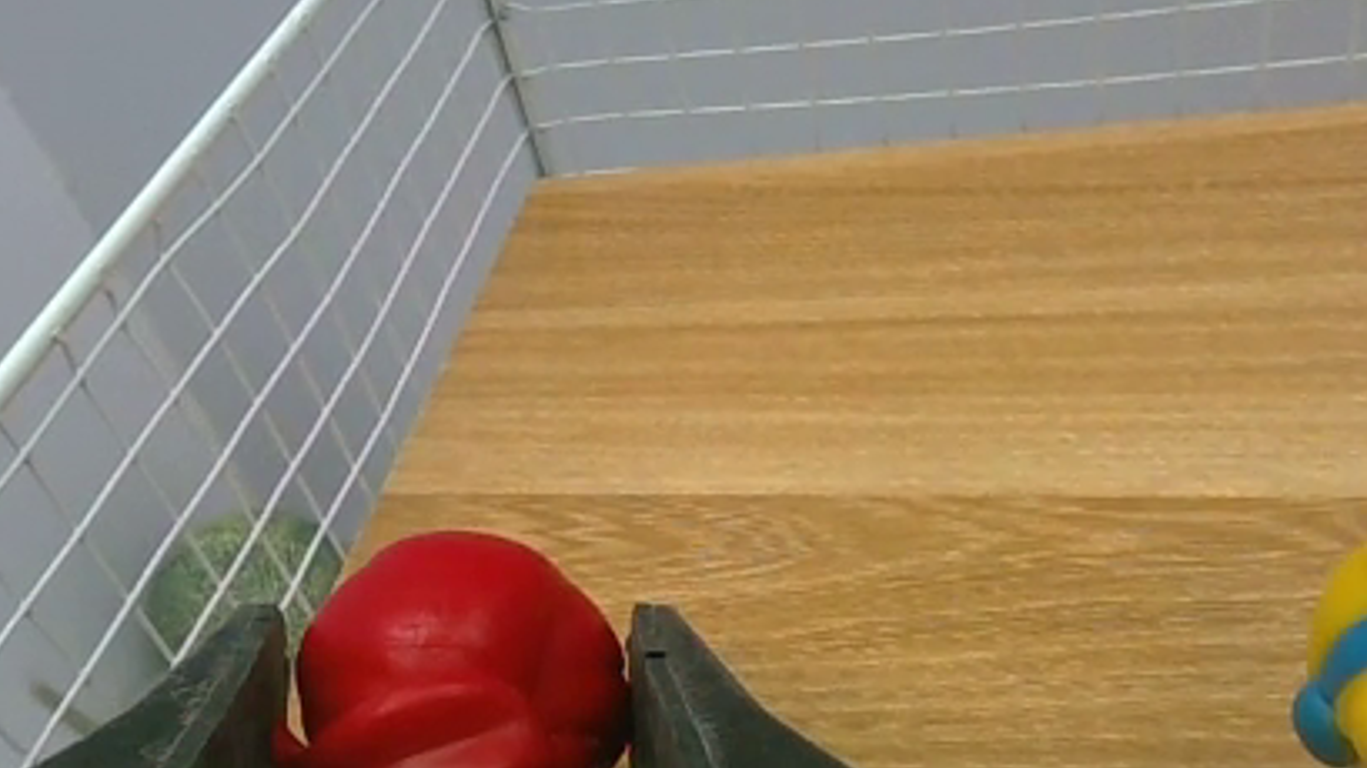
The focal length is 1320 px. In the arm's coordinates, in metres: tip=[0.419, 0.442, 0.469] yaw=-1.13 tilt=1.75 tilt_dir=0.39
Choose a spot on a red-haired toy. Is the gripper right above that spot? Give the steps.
Red-haired toy: at (462, 696)
Going straight down, the gripper lands at: (460, 641)
Offset right in the picture ≈ 0.006 m
Offset up in the picture ≈ -0.020 m
Picture right, in the arm's axes = (cos(yaw), sin(yaw)) = (cos(-1.13), sin(-1.13)) = (0.427, -0.904)
Picture up, in the arm's axes = (-sin(yaw), cos(yaw)) = (0.904, 0.427)
Move = offset right × picture right + offset up × picture up = 0.006 × (0.427, -0.904) + (-0.020) × (0.904, 0.427) = (-0.016, -0.014) m
New position = tip + move = (0.419, 0.442) + (-0.016, -0.014) = (0.403, 0.428) m
Length of the move = √((-0.016)² + (-0.014)²) = 0.021 m
Lined up (within 0.02 m)? 0.021 ≥ 0.02, so no
